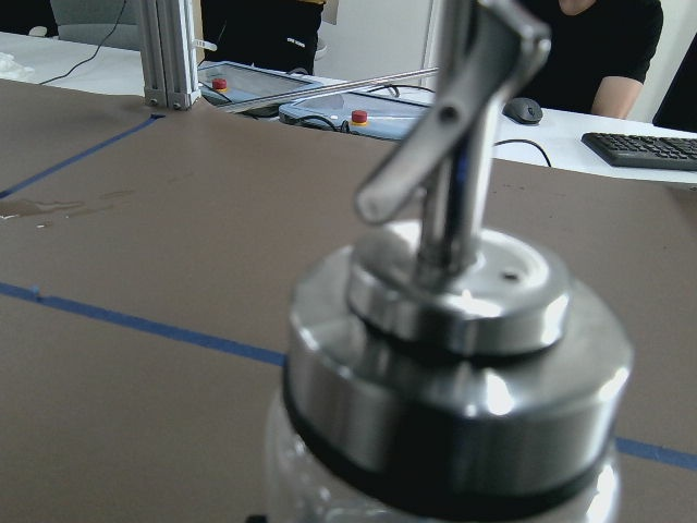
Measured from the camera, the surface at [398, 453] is 178 mm away.
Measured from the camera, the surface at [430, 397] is 173 mm away.
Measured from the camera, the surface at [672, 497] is 240 mm away.
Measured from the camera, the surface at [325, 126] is 901 mm away.
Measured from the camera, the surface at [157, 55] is 620 mm away.
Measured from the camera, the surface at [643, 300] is 377 mm away.
